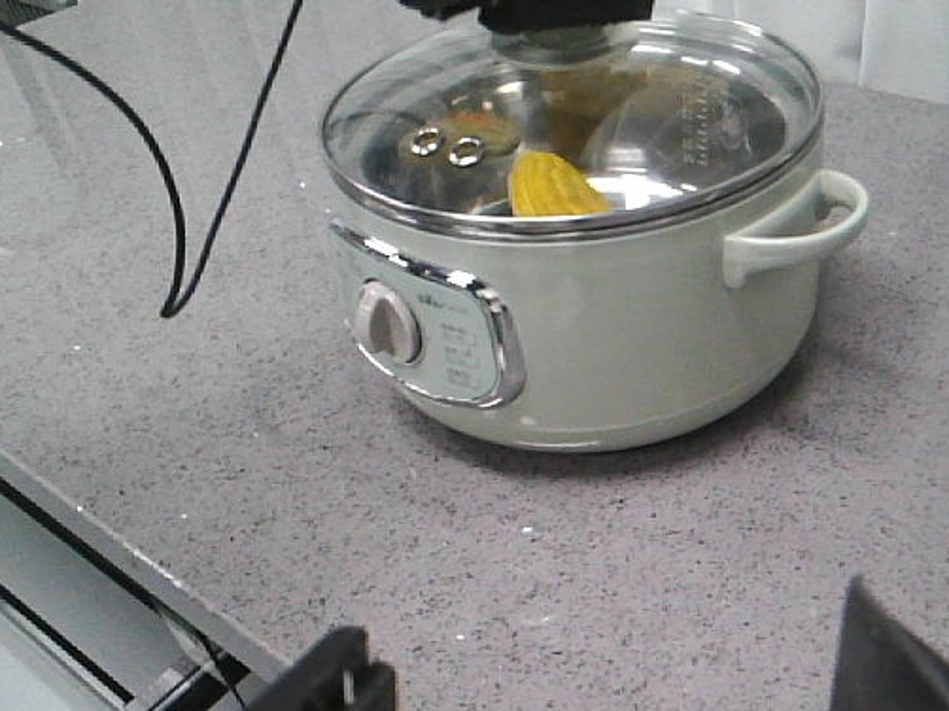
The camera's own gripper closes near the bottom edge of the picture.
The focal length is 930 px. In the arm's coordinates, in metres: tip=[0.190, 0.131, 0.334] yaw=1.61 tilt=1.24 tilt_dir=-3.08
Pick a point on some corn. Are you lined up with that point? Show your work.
Corn: at (547, 188)
Where the gripper would land, going straight down: below the image
Gap right in the image ≈ -0.033 m
Gap up in the image ≈ 0.384 m
Image right, in the arm's axes = (cos(yaw), sin(yaw)) = (cos(1.61), sin(1.61)) = (-0.039, 0.999)
Image up, in the arm's axes = (-sin(yaw), cos(yaw)) = (-0.999, -0.039)
Move = gap right * image right + gap up * image up = -0.033 * (-0.039, 0.999) + 0.384 * (-0.999, -0.039) = (-0.382, -0.048) m
Goal = tip + move = (0.190, 0.131) + (-0.382, -0.048) = (-0.192, 0.083) m
Distance to move = sqrt((-0.382)^2 + (-0.048)^2) = 0.385 m
Lined up (within 0.02 m)? 0.385 >= 0.02, so no
